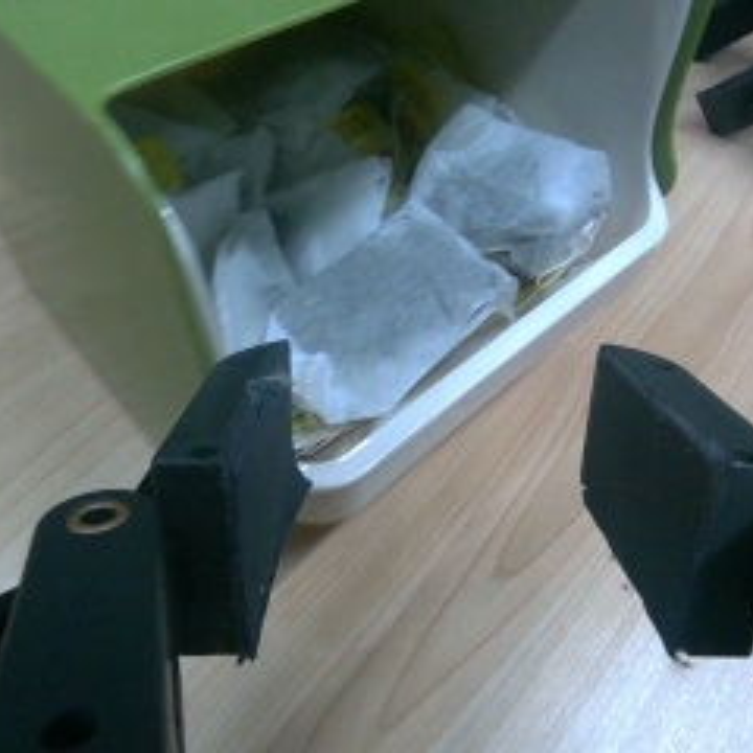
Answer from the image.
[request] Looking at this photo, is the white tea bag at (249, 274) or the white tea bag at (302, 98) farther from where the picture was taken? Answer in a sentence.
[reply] My answer is the white tea bag at (302, 98).
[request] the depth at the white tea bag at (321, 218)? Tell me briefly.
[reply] Looks like 0.182 m.
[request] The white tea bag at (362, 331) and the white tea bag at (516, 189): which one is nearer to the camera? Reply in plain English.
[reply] The white tea bag at (362, 331), by the look of it.
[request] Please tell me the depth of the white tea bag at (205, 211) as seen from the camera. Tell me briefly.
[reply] Depth: 0.164 m.
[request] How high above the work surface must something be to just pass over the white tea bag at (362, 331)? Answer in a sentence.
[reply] It reaches 0.065 m.
